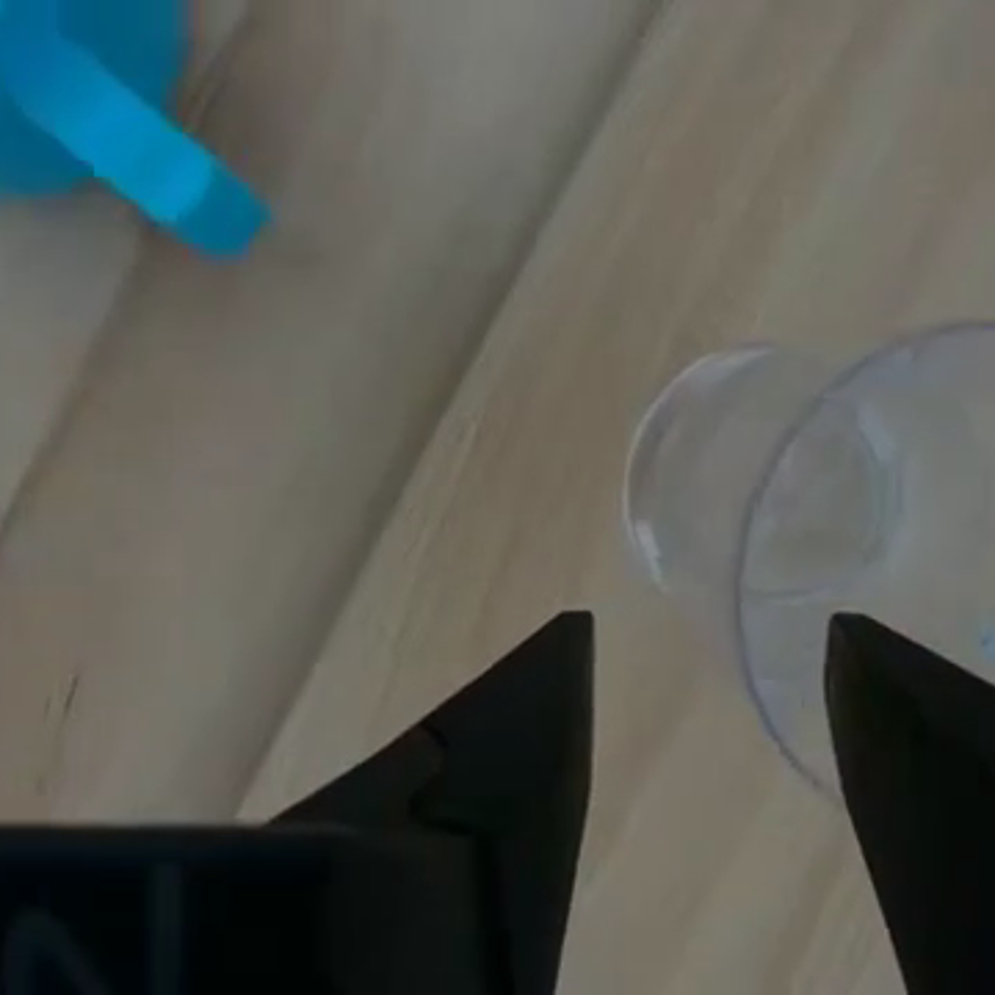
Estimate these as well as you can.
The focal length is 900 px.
**If the handle were pushed a little toward the right edge of the frame, would it get farther from the centre?
Options: no | yes**
no

**Measured horizontally, which side edge of the photo is a longer distance from the handle: left or right?
Options: left | right**
right

